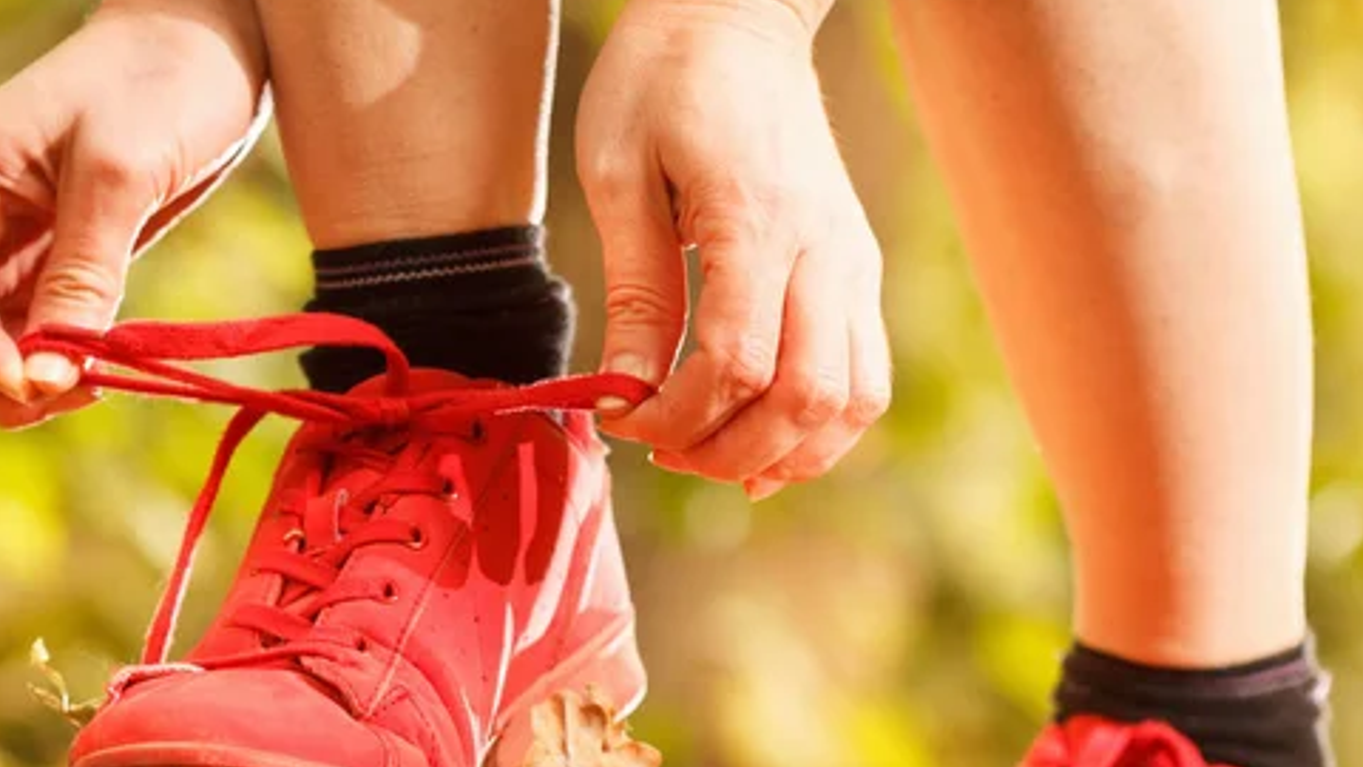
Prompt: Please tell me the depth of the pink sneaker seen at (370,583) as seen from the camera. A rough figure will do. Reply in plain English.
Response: Looks like 83 centimeters.

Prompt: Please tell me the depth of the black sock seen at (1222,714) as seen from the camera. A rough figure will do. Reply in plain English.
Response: Looks like 92 centimeters.

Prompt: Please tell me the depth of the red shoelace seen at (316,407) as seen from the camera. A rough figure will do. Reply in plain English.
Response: Looks like 84 centimeters.

